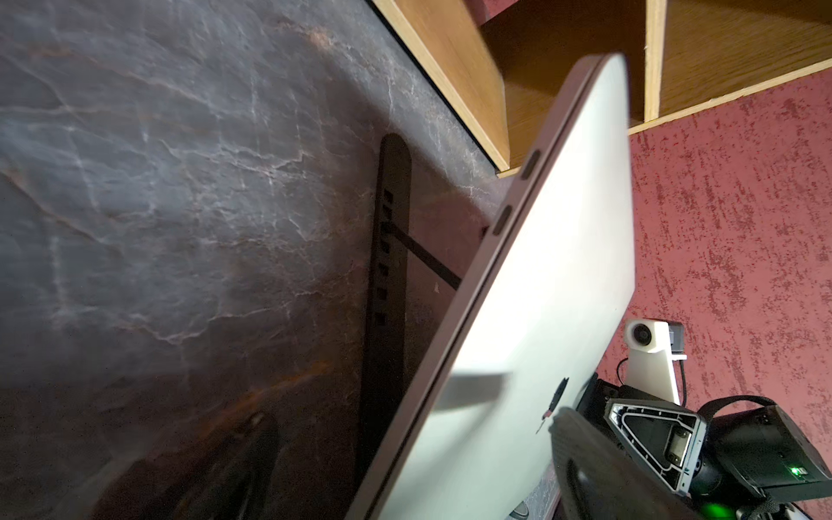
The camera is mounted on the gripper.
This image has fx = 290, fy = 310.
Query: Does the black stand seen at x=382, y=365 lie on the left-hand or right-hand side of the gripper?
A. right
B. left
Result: B
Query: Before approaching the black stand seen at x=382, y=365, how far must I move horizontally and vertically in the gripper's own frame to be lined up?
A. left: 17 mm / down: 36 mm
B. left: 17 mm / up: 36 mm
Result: A
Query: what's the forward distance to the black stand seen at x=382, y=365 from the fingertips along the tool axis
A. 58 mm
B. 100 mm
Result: A
